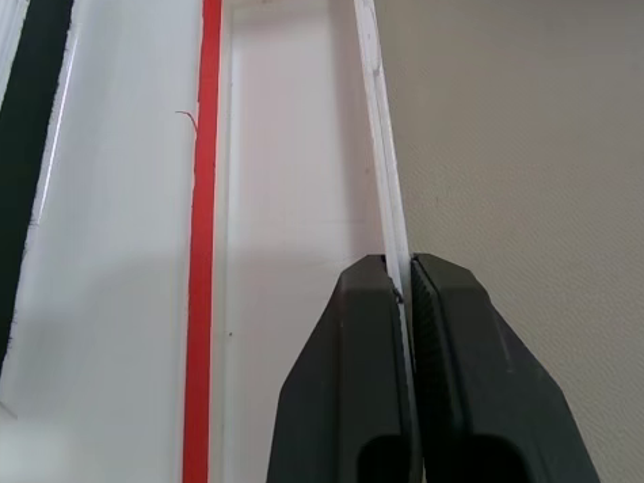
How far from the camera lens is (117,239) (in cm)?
12.3

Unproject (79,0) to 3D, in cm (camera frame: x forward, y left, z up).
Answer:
(15.5, 6.9, 6.9)

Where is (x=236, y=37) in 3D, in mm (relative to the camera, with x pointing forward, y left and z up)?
(145, 23, 55)

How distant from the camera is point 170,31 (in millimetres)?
147

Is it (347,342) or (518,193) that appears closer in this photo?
(347,342)

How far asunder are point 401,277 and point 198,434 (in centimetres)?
5.0

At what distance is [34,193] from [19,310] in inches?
1.08

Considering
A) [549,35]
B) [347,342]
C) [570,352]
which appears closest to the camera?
[347,342]

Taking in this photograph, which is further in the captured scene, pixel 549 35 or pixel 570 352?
pixel 549 35

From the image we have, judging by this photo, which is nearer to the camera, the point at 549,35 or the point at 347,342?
the point at 347,342

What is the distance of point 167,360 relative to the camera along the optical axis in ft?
0.360

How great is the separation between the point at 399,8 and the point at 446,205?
6.2 cm

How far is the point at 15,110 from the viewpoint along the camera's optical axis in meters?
0.128

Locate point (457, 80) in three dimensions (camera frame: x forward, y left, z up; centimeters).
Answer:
(12.7, -3.3, 3.9)

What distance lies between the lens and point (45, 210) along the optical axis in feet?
0.423

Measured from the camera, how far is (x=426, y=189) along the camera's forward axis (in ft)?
0.384

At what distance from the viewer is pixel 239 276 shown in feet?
0.382

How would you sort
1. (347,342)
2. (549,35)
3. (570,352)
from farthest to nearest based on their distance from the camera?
(549,35) → (570,352) → (347,342)

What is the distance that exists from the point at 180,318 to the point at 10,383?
38 mm

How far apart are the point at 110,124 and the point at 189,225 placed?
0.038 meters

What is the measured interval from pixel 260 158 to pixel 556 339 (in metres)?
0.077

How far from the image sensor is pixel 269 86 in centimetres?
13.7

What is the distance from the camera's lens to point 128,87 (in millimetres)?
141
